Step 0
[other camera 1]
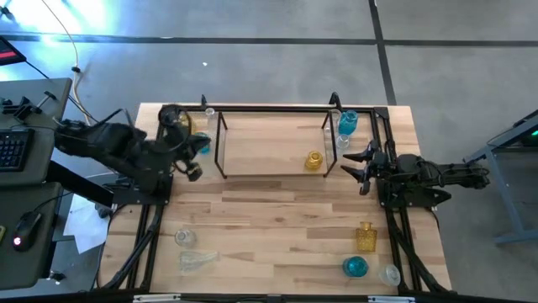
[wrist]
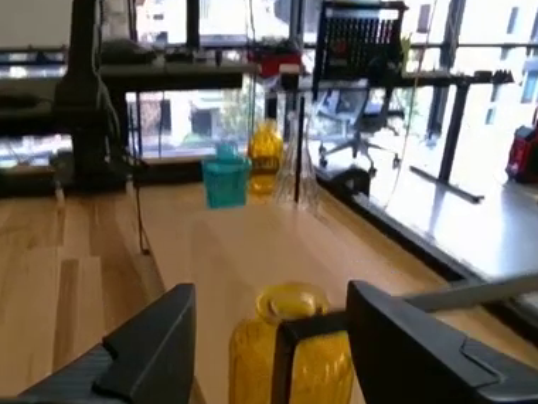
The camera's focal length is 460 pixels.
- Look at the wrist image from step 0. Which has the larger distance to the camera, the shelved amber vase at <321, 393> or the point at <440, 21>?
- the point at <440, 21>
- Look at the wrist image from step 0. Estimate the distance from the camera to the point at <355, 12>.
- 2.41 meters
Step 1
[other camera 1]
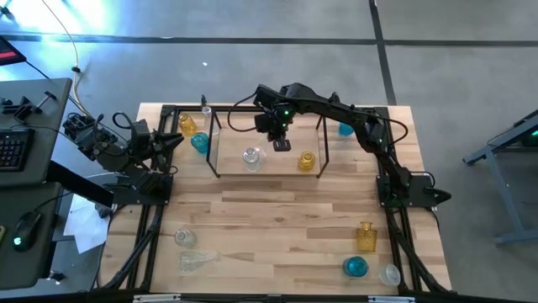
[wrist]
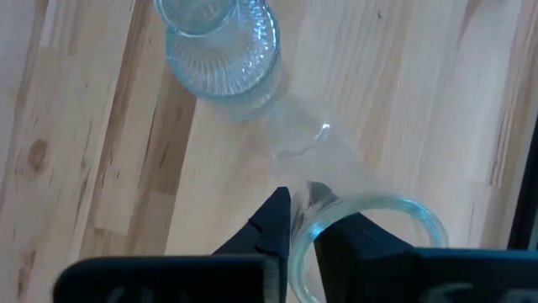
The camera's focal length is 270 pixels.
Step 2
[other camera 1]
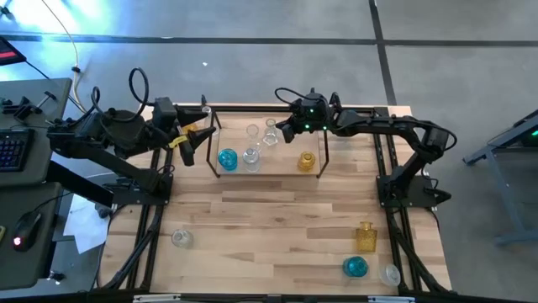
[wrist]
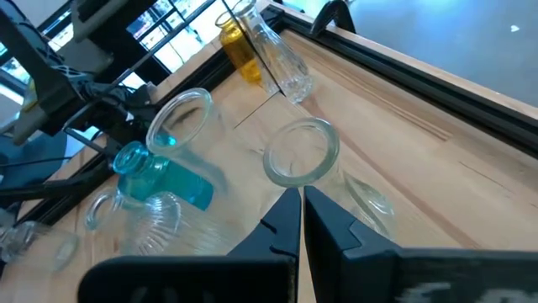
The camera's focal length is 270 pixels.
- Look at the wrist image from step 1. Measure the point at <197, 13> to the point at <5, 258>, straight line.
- 0.34 meters
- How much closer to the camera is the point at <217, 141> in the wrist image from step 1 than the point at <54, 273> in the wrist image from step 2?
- 0.22 meters
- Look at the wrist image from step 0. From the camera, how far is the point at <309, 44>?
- 3.11 meters
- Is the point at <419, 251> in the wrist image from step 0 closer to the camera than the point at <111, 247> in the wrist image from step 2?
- no
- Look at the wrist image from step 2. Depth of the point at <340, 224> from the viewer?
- 0.07 meters
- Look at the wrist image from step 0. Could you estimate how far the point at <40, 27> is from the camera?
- 2.91 meters
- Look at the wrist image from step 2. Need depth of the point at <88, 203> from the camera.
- 0.51 meters
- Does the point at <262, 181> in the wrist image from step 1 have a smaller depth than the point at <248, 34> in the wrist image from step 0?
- yes
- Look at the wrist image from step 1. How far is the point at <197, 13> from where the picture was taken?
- 0.10 meters
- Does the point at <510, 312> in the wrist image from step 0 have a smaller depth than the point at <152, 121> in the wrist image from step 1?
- no
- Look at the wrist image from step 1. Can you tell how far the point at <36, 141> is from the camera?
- 0.28 meters
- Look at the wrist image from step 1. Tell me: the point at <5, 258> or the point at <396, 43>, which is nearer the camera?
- the point at <396, 43>
